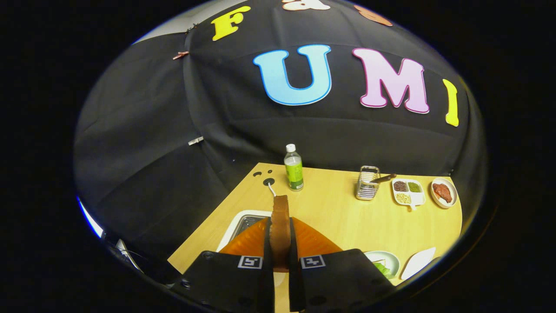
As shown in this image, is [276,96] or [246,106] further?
[246,106]

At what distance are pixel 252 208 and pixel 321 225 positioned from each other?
277 mm

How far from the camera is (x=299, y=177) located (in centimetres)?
54.8

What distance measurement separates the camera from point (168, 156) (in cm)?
61.8

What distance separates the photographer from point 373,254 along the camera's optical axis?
0.793 ft

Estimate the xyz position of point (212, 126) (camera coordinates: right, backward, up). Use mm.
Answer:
(-426, -766, 251)

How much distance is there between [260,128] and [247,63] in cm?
39.1

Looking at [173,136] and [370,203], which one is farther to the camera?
[173,136]

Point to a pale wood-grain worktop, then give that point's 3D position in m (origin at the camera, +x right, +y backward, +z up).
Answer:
[347, 217], at (0.220, -0.411, -0.213)

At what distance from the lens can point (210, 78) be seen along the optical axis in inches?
22.83

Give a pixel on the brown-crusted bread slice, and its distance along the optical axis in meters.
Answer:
[280,226], 0.109 meters

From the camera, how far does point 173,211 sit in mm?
634

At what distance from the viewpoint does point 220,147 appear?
85.0 cm

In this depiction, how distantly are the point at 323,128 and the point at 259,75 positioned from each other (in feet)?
1.33

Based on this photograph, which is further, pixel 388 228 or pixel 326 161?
pixel 326 161

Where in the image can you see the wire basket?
(367, 183)

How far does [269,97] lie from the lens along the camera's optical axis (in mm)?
582

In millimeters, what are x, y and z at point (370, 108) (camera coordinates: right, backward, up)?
(359, -460, 249)

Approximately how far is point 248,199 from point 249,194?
3.0cm

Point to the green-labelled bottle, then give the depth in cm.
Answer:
(294,170), 52.2 cm

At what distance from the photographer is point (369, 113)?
475mm
